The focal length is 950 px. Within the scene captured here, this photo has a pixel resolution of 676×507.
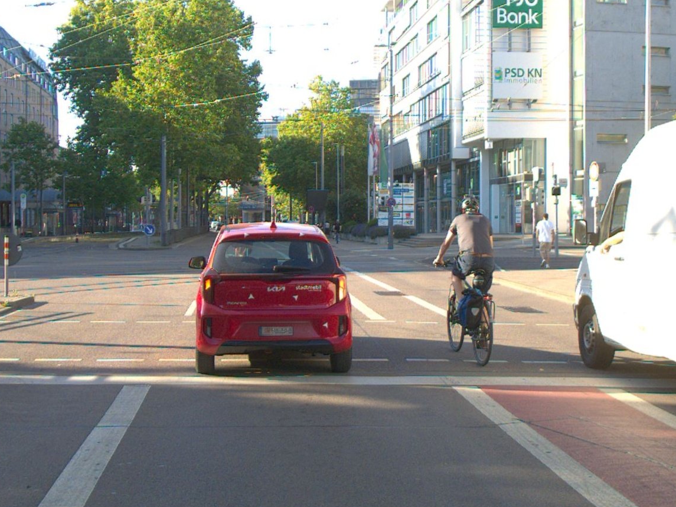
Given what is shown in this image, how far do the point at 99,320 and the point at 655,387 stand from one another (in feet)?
28.3

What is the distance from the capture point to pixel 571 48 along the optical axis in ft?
207

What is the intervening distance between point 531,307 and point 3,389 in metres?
11.8

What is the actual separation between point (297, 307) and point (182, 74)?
2084 inches

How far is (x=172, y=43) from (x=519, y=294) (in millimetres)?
45810

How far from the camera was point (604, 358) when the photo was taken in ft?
33.7

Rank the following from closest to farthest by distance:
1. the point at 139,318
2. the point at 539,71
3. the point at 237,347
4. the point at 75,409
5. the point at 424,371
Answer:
the point at 75,409
the point at 237,347
the point at 424,371
the point at 139,318
the point at 539,71

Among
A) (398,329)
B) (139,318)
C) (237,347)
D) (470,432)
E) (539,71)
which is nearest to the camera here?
(470,432)

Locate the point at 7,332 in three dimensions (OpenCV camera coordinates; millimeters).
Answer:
(-4519, 1030, 13075)

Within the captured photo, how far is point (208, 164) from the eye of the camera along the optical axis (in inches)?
2474

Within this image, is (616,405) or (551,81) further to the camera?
(551,81)

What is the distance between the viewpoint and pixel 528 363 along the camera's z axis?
1072cm

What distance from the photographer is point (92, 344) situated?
11893mm

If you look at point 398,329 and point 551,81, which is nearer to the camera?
point 398,329

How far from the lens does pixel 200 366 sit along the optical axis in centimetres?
1000

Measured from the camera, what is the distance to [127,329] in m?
13.5

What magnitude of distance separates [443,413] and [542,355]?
3816 mm

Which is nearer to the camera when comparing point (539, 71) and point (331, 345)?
point (331, 345)

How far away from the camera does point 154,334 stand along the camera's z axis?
12924mm

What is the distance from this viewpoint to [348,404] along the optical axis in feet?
27.2

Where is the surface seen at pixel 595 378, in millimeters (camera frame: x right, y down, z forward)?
(2619, 1210, 9780)

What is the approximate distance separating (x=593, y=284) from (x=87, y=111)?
72.6m

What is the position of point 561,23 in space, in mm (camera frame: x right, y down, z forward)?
(15644, -15349, 66162)
